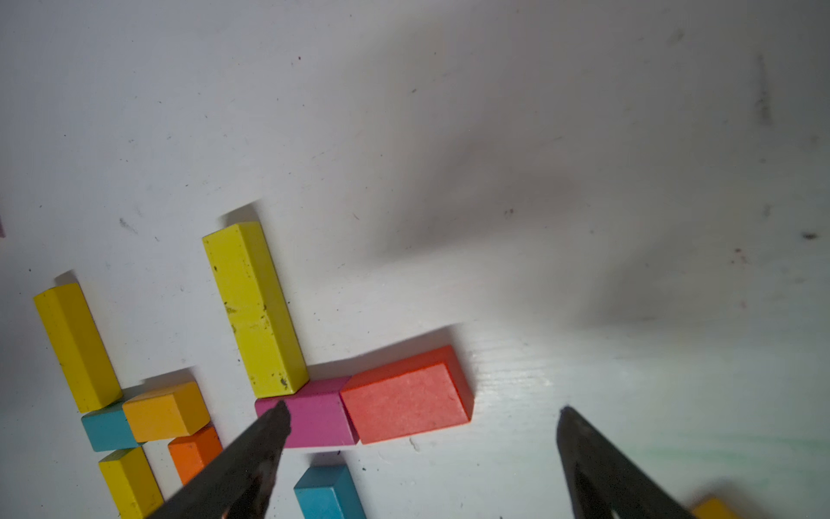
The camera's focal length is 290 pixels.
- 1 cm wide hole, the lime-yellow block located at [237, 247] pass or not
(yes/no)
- No.
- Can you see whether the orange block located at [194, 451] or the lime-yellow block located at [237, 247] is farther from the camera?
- The orange block lies farther out.
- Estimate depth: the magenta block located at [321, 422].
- Somewhere near 15.1 cm.
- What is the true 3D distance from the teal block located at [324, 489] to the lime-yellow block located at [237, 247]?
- Roughly 13.0 cm in a straight line.
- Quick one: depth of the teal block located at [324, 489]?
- Roughly 15.9 cm.
